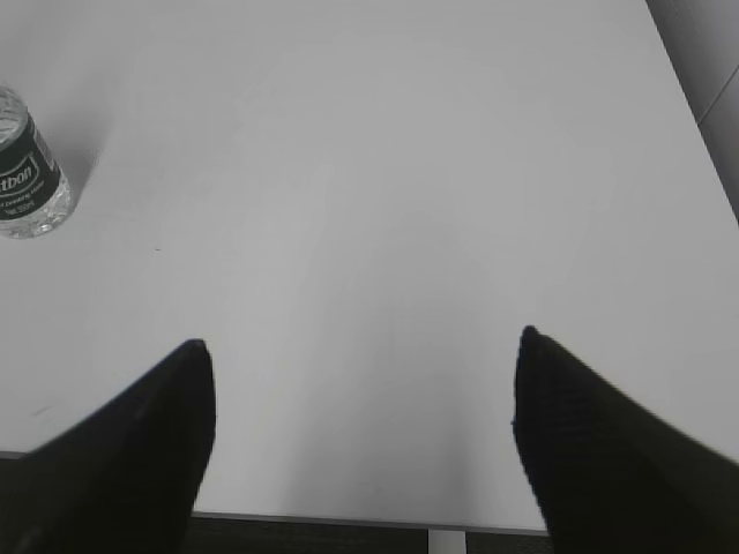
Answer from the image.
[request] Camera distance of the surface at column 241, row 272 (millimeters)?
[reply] Looks like 388 millimeters.
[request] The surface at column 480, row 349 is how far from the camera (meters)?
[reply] Somewhere near 0.370 meters.
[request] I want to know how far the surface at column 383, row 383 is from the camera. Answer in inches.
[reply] The camera is 13.8 inches from the surface at column 383, row 383.
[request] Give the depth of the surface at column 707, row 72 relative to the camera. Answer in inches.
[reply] Close to 22.3 inches.
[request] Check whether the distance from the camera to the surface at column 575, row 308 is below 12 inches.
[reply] no
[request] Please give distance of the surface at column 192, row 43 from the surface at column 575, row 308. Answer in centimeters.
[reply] ~40.3 centimeters
